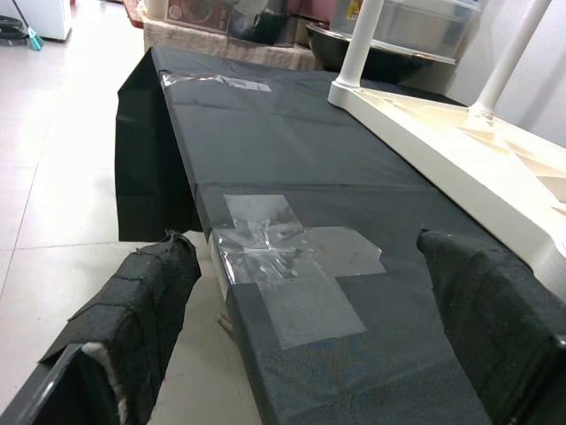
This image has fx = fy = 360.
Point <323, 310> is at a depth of 218 mm.
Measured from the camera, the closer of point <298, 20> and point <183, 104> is point <183, 104>.
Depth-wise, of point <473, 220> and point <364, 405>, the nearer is point <364, 405>.
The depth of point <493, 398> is 70 mm.
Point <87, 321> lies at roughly 63 mm from the camera.
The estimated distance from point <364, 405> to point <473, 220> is 284 mm.
